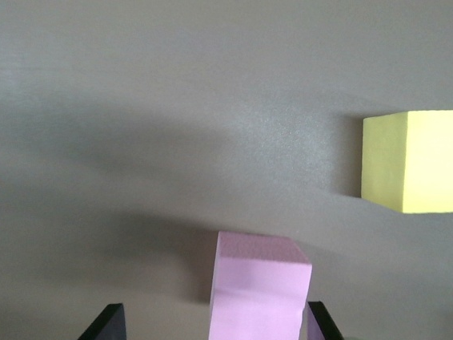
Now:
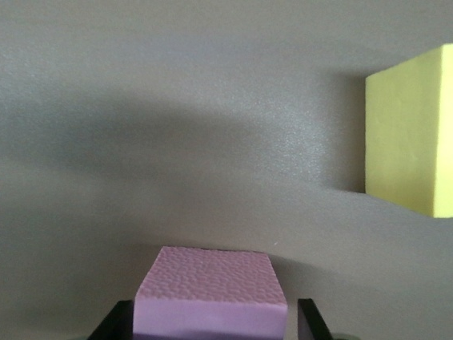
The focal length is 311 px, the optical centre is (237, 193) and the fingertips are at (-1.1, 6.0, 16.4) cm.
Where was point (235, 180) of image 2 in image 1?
[271, 186]
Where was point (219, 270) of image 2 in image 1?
[263, 246]
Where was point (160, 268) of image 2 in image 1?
[223, 242]
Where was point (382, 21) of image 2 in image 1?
[375, 81]
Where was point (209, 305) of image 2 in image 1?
[264, 263]
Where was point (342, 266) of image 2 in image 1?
[343, 249]
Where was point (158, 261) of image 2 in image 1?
[221, 239]
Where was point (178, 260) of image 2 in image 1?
[234, 239]
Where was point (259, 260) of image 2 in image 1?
[287, 242]
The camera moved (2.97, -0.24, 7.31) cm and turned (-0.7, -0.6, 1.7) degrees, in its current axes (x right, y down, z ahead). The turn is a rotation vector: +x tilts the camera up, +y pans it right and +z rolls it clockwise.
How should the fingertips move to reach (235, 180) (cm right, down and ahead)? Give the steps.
Same point in image 1: (271, 186)
Lens distortion: small
Corrected for the turn = (271, 186) rotated by (0.7, 0.6, -1.7) degrees = (274, 181)
Parallax in x = 274 − 235 = 39 px
Pixels from centre = 274 − 237 = 37 px
Depth = (focal length × move right − pixels from centre × move ahead) ÷ parallax = (311 × 2.97 − 37 × 7.31) ÷ 39 = (923.67 − 270.47) ÷ 39 = 653.2 ÷ 39 = 16.7 cm
Right of the camera = (x − centre x) × depth ÷ focal length = (235 − 237) × 16.7 ÷ 311 = -0.1 cm
Down from the camera = (y − centre y) × depth ÷ focal length = (180 − 193) × 16.7 ÷ 311 = -0.7 cm
From the fingertips = (right, down, depth) − fingertips = (-0.1, -0.7, 16.7) − (-1.1, 6.0, 16.4) = (1.0, -6.7, 0.3) cm
Between the fingers? no
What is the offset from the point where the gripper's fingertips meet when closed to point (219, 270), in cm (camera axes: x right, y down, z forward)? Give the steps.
Same point in image 1: (263, 246)
Lens distortion: small
Corrected for the turn = (263, 246) rotated by (0.7, 0.6, -1.7) degrees = (268, 241)
Parallax in x = 268 − 219 = 49 px
Pixels from centre = 268 − 237 = 31 px
Depth = (focal length × move right − pixels from centre × move ahead) ÷ parallax = (311 × 2.97 − 31 × 7.31) ÷ 49 = (923.67 − 226.61) ÷ 49 = 697.06 ÷ 49 = 14.2 cm
Right of the camera = (x − centre x) × depth ÷ focal length = (219 − 237) × 14.2 ÷ 311 = -0.8 cm
Down from the camera = (y − centre y) × depth ÷ focal length = (270 − 193) × 14.2 ÷ 311 = 3.5 cm
From the fingertips = (right, down, depth) − fingertips = (-0.8, 3.5, 14.2) − (-1.1, 6.0, 16.4) = (0.3, -2.5, -2.2) cm
Between the fingers? no
